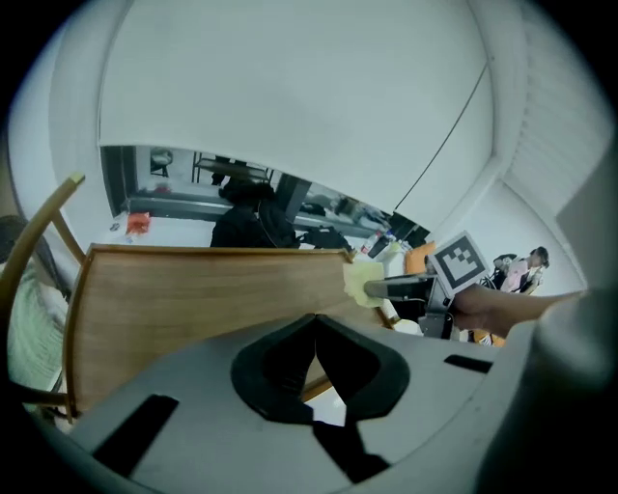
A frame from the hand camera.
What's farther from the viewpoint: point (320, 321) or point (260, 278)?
point (260, 278)
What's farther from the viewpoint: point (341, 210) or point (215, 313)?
point (341, 210)
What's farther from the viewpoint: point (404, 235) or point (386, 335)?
point (404, 235)
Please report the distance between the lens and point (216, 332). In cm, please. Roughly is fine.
18 cm
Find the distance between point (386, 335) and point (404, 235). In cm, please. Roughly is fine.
204 cm
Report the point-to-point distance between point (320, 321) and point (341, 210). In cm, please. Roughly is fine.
153 cm
